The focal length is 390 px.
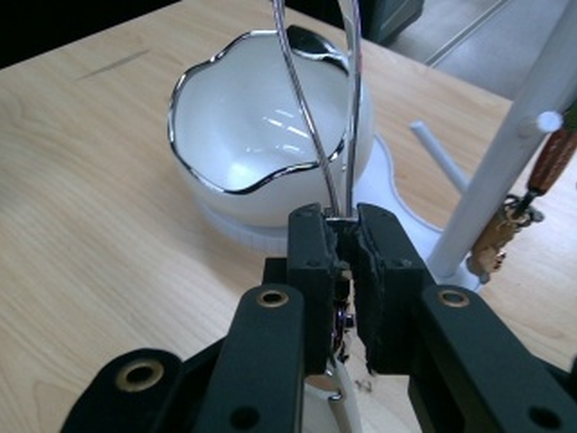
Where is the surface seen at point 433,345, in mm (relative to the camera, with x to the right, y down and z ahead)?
(24, 22, 65)

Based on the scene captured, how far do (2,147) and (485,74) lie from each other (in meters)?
1.807

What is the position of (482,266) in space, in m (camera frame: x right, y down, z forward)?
(0.119, 0.031, 0.235)

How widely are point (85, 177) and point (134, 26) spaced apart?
0.260m

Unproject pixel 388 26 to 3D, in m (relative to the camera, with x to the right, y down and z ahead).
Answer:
(0.450, -0.853, 1.727)

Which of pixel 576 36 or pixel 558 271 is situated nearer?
pixel 576 36

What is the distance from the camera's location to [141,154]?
34.3 centimetres

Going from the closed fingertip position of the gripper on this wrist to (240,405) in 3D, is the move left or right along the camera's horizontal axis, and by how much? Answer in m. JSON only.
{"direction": "left", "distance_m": 0.020}

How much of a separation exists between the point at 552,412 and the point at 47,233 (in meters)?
0.317

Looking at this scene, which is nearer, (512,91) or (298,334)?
(298,334)

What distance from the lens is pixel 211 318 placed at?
250mm

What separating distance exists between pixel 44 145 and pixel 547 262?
0.420m

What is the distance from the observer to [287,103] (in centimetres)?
29.1

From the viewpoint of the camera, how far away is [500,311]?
0.256 meters

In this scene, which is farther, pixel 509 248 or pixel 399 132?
pixel 399 132

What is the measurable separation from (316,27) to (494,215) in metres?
0.383

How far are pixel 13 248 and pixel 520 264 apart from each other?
14.23 inches

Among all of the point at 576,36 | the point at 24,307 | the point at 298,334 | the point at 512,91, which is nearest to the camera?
the point at 298,334

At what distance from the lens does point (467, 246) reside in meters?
0.234

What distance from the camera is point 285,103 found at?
29.2 cm

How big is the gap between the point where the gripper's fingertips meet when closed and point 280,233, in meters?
0.164

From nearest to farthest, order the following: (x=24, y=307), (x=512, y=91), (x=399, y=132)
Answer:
(x=24, y=307)
(x=399, y=132)
(x=512, y=91)

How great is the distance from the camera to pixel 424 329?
2.72 inches

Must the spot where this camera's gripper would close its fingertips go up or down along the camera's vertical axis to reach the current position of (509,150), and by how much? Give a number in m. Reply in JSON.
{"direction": "up", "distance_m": 0.037}

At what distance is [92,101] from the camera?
387mm

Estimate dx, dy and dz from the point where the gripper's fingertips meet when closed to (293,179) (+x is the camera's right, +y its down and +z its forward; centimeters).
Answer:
(-1.2, -2.6, 10.0)

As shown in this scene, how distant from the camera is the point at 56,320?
0.810 ft
